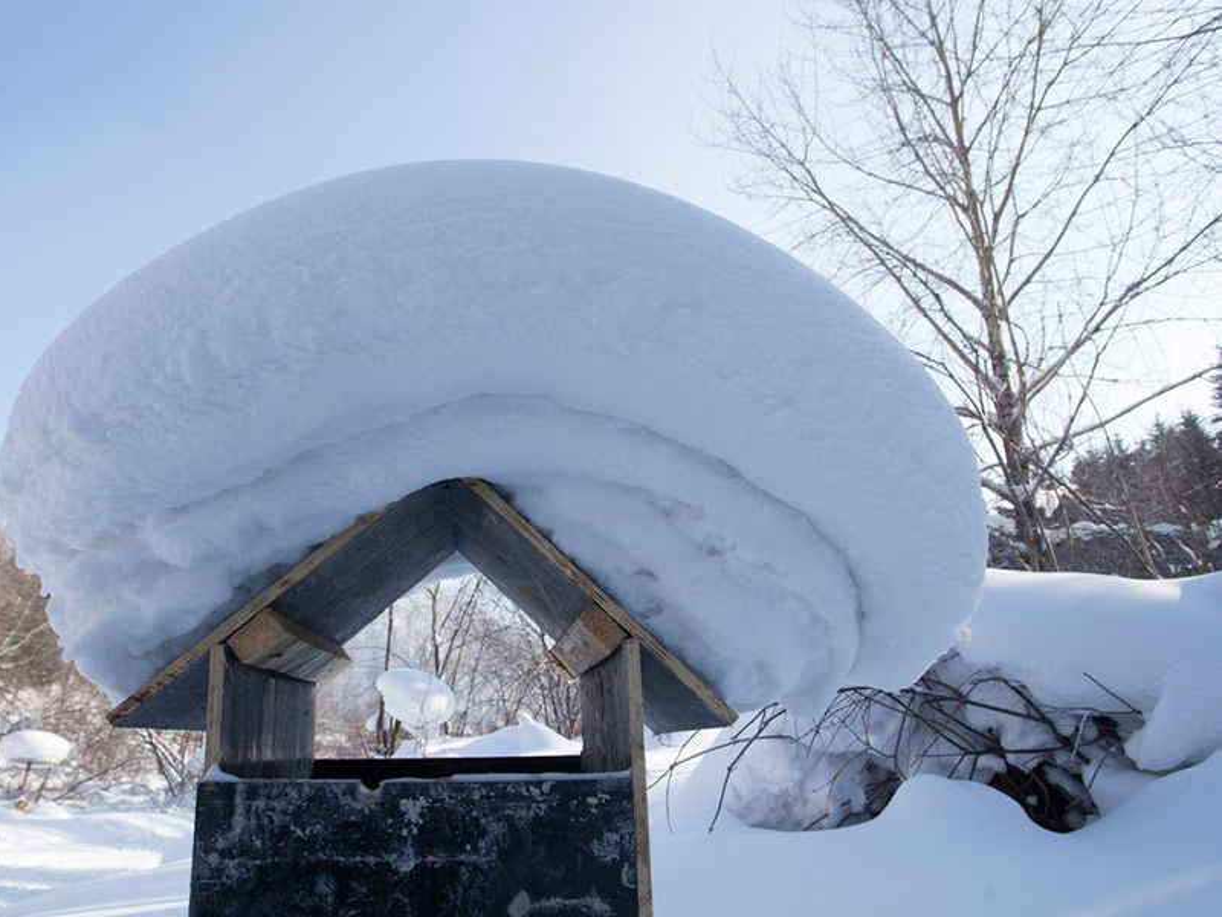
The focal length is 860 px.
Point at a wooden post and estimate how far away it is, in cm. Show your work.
Pixel: (257, 720)
Opposite edges: (210, 651), (300, 778)
Span in the image = sqrt((300 - 210)^2 + (778 - 651)^2) = 156 px
Actual span: about 22.6 cm
Distance = focal length * actual span / span in the image = 860 * 22.6 / 156 = 124.6 cm
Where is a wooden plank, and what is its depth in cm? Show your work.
Pixel: (327, 587)
Opposite edges: (116, 725), (446, 511)
Span in the image = sqrt((446 - 116)^2 + (725 - 511)^2) = 393 px
Actual span: about 58.9 cm
Distance = focal length * actual span / span in the image = 860 * 58.9 / 393 = 128.9 cm
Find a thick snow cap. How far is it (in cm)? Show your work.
Pixel: (509, 392)
Opposite edges: (20, 392), (975, 468)
Span in the image = sqrt((975 - 20)^2 + (468 - 392)^2) = 958 px
Actual span: about 120.6 cm
Distance = focal length * actual span / span in the image = 860 * 120.6 / 958 = 108.3 cm
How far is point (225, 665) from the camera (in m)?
1.144
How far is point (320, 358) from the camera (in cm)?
102.2
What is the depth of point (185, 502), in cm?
108.7
